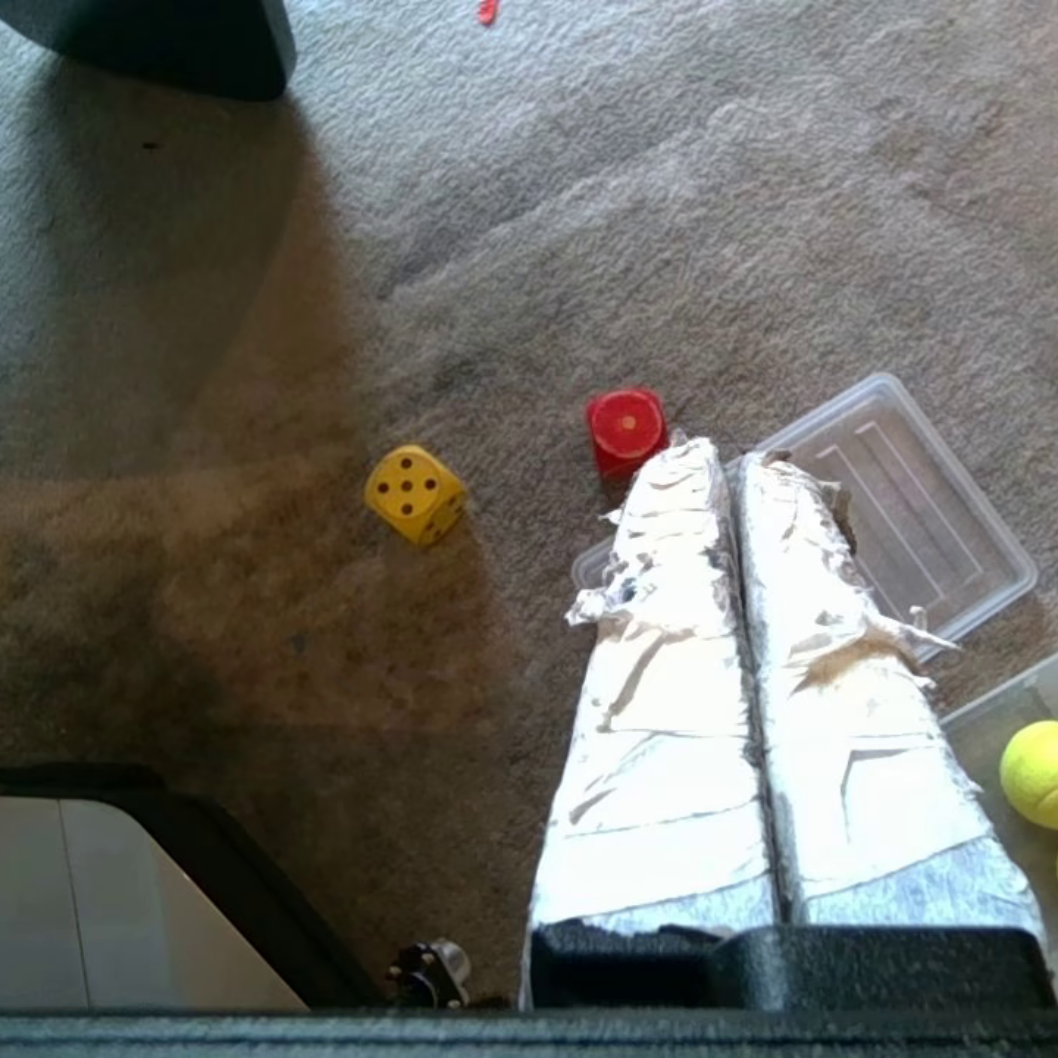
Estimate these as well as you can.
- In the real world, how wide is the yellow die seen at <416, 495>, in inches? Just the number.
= 2.5
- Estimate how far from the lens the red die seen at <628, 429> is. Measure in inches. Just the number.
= 24.7
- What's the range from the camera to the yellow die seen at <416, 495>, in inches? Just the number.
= 24.2
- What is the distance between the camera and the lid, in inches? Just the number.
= 25.9
